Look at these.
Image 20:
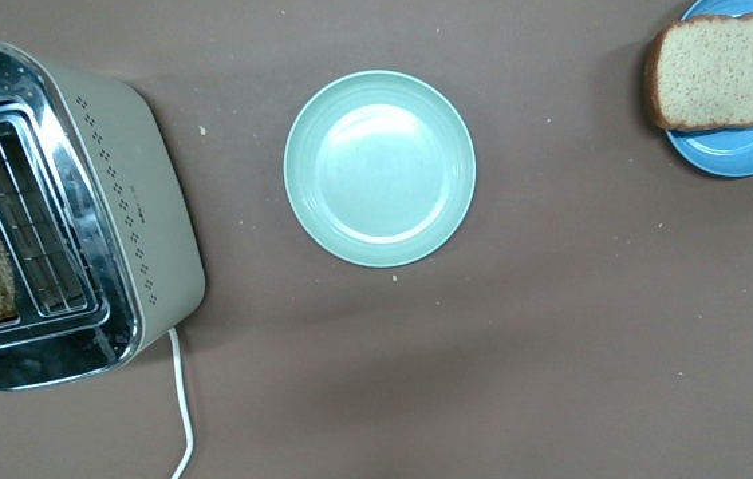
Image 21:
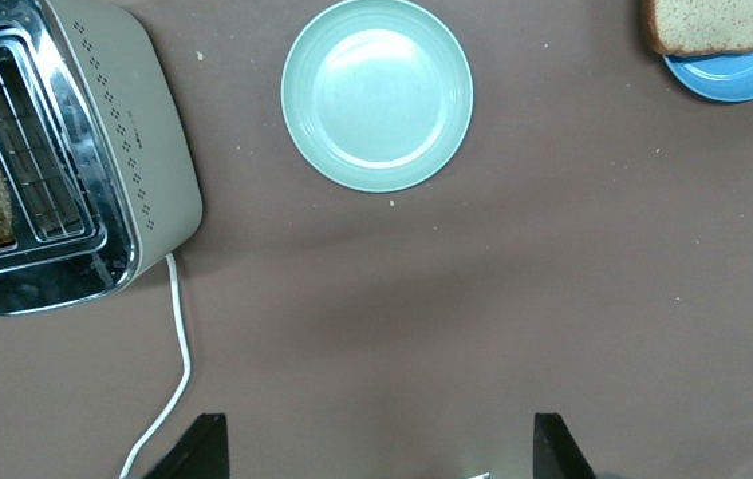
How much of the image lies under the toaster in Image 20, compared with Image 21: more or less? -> Less
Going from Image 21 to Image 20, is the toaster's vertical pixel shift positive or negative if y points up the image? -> Negative
